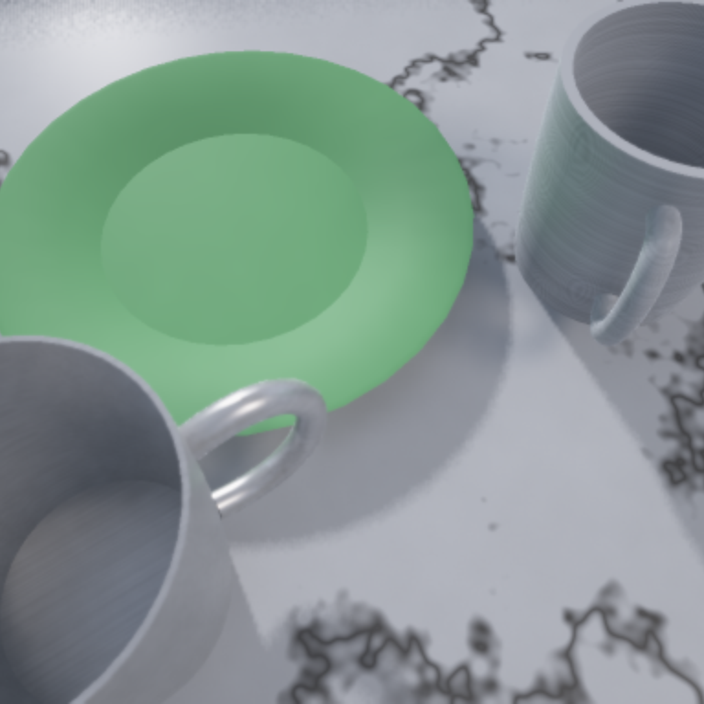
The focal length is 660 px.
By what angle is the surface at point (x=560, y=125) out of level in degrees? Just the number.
89
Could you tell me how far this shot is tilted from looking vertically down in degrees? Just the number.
29
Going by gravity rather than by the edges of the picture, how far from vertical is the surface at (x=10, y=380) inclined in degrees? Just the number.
1
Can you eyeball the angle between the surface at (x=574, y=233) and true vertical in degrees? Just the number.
3
